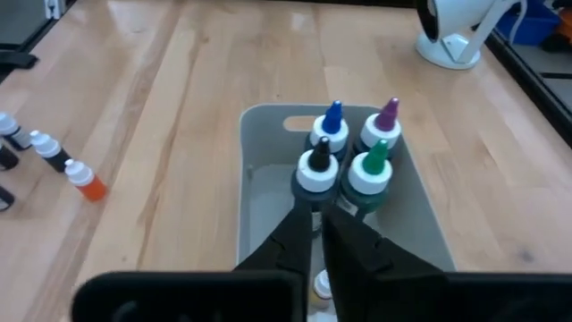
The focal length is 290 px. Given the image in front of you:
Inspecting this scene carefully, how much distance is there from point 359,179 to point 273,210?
0.366ft

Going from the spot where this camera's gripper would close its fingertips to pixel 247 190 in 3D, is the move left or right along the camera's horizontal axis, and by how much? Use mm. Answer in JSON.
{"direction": "left", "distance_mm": 48}

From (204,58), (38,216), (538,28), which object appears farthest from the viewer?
(538,28)

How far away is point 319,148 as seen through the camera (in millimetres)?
182

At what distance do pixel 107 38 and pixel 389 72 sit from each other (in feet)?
1.418

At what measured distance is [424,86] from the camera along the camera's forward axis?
1.388 feet

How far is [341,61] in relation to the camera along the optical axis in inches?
17.63

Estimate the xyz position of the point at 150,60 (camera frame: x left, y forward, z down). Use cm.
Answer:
(19.7, 41.5, -14.7)

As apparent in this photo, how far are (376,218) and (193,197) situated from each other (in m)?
0.181

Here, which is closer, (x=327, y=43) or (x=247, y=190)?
(x=247, y=190)

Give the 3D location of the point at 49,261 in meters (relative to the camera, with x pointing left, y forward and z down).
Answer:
(0.198, 0.239, 0.082)

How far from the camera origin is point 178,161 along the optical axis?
0.311 metres

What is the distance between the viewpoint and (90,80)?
38.1 cm

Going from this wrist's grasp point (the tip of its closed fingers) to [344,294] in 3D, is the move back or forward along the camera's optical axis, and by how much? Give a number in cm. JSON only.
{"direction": "back", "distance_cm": 3.2}

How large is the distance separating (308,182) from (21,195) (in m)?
0.280

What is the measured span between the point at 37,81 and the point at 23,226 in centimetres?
21.7

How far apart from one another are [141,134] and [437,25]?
1.347 ft

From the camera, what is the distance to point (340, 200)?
0.725ft

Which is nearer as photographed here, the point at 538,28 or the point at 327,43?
the point at 327,43

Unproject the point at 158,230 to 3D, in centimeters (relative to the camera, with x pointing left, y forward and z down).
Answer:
(11.7, 26.3, 6.1)

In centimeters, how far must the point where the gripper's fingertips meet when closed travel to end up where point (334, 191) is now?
10.4

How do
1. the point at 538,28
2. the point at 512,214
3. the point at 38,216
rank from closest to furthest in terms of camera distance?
the point at 38,216
the point at 512,214
the point at 538,28

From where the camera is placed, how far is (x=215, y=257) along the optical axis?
9.90 inches

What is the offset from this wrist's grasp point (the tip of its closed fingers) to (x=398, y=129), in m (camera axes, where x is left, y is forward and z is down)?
(-0.073, 0.112, -0.044)

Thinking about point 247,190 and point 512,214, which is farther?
point 512,214

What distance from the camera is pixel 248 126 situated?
258mm

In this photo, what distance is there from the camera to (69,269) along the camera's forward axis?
0.237m
